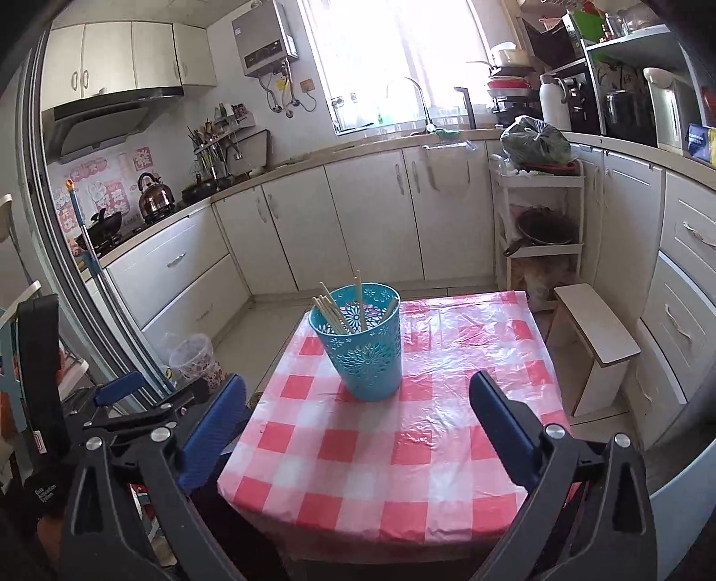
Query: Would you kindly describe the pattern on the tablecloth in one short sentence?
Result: The tablecloth has a red and white checkered pattern.
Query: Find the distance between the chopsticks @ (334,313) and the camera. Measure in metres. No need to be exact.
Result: 0.4 m
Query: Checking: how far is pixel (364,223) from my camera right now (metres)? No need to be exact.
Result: 1.3 m
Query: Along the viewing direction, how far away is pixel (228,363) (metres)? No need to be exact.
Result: 1.3 m
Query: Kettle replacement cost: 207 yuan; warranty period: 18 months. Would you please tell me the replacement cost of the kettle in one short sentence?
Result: The replacement cost of the kettle is 207 yuan.
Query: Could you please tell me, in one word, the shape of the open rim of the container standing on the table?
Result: Round
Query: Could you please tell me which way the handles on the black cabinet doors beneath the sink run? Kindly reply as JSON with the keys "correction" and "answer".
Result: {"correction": "The cabinet doors beneath the sink are white or cream, not black.", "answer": "Their handles run roughly vertically."}
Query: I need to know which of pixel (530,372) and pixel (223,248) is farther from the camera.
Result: pixel (223,248)
